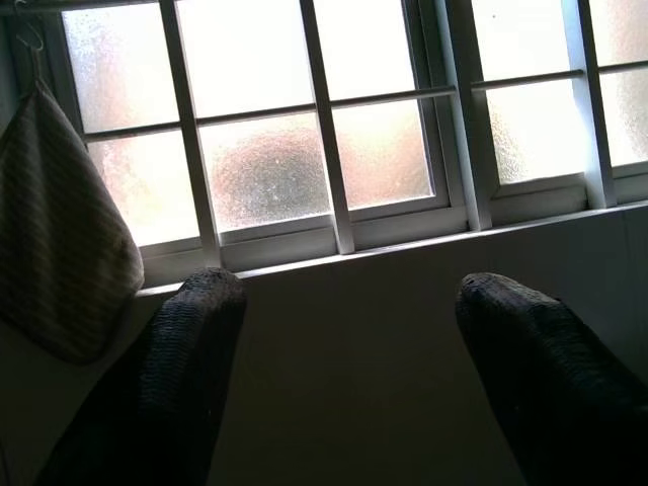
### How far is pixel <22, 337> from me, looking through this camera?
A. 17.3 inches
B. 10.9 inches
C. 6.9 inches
A

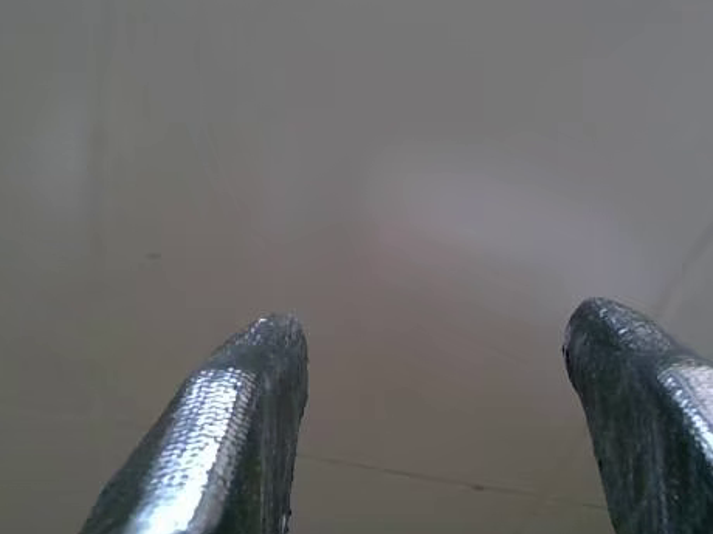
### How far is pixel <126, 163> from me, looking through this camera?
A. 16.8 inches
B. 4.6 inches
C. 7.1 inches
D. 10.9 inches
C

